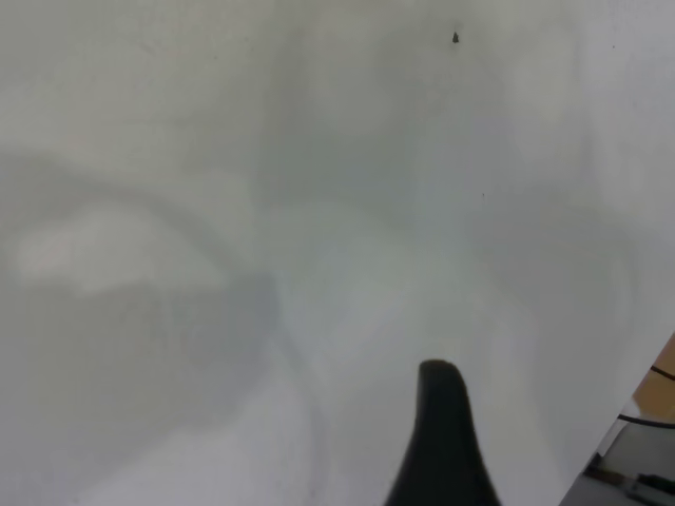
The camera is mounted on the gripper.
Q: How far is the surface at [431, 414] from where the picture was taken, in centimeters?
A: 10.3
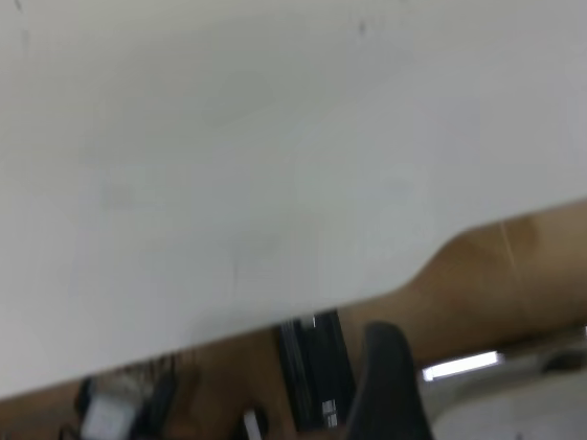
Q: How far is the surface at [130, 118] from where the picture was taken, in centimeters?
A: 39.3
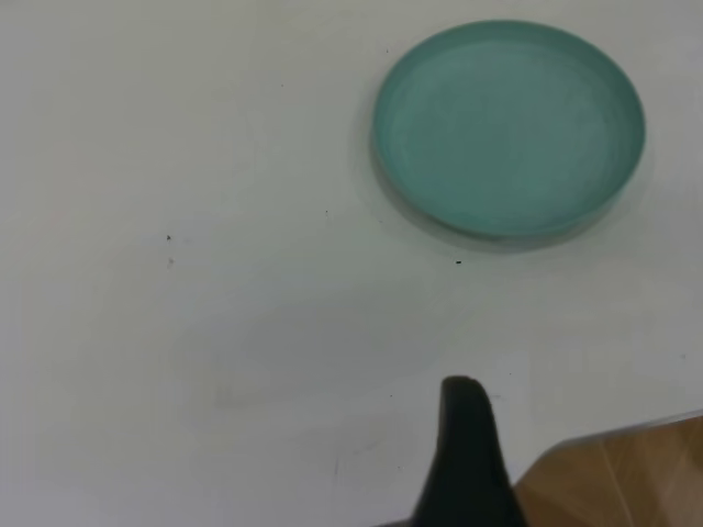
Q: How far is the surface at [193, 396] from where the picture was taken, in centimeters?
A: 43.7
